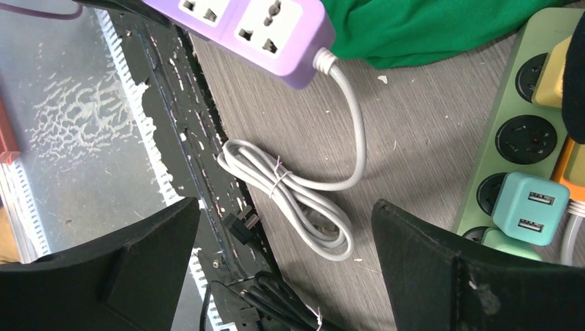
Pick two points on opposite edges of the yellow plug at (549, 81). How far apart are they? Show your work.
Physical size ≈ 3.9 cm
Edge pixels: (546, 105), (554, 47)
Apparent size = √((554 − 546)² + (105 − 47)²) = 59 px
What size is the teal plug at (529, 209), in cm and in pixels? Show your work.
Physical size ≈ 4.0 cm
Edge pixels: (519, 239), (540, 178)
Apparent size = √((540 − 519)² + (239 − 178)²) = 65 px
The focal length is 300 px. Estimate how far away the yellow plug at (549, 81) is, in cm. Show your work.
Depth = focal length × physical size ÷ apparent size = 300 × 3.9 ÷ 59 = 19.8 cm
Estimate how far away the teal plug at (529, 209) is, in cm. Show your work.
Depth = focal length × physical size ÷ apparent size = 300 × 4.0 ÷ 65 = 18.5 cm
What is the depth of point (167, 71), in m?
0.41
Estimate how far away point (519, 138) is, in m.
0.22
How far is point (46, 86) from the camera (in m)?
0.53
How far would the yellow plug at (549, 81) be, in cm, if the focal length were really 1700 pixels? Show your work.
Depth = focal length × physical size ÷ apparent size = 1700 × 3.9 ÷ 59 = 112.4 cm
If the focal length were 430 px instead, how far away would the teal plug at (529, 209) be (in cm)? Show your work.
Depth = focal length × physical size ÷ apparent size = 430 × 4.0 ÷ 65 = 26.5 cm
